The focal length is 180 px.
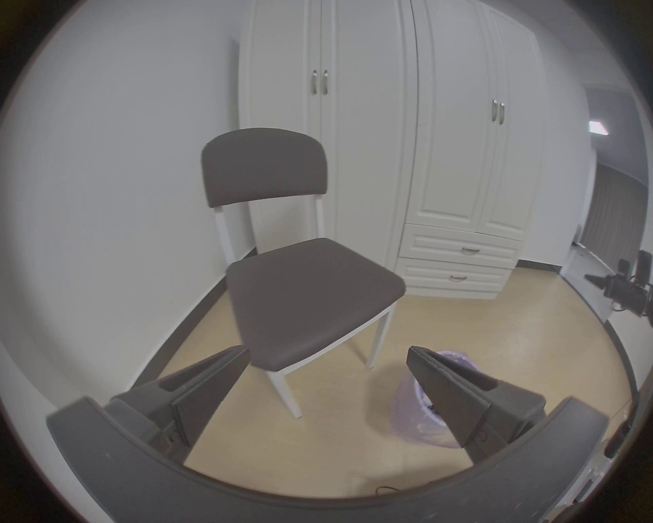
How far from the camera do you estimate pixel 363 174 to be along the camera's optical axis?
2.337 feet

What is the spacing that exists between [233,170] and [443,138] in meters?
0.810

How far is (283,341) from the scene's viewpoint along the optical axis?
0.903 feet

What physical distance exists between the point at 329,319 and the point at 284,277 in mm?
171

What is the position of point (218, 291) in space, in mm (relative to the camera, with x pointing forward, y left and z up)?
(962, 647, -177)

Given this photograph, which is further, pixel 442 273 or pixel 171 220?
pixel 442 273

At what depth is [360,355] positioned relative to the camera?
26.96 inches

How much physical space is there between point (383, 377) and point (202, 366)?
0.726 metres

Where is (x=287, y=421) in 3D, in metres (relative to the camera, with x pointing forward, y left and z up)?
(0.460, 0.128, -0.532)

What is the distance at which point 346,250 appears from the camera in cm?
55.1

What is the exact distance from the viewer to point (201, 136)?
2.145 feet

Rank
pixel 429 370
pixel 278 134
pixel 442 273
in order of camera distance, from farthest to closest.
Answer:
pixel 442 273 → pixel 278 134 → pixel 429 370

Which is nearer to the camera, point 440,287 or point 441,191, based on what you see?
point 441,191

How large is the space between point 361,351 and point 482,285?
872 mm

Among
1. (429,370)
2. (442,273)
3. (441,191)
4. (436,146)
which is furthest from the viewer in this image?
(442,273)

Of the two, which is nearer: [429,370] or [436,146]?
[429,370]

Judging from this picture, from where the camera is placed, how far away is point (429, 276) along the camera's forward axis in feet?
2.980

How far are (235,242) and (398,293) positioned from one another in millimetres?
1064

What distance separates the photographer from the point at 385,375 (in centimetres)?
60.0

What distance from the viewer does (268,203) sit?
2.778 feet

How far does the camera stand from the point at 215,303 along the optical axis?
929 mm

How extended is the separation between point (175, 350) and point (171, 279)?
0.345m

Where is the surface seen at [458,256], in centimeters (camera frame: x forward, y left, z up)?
(80.4, -71.3, 3.4)
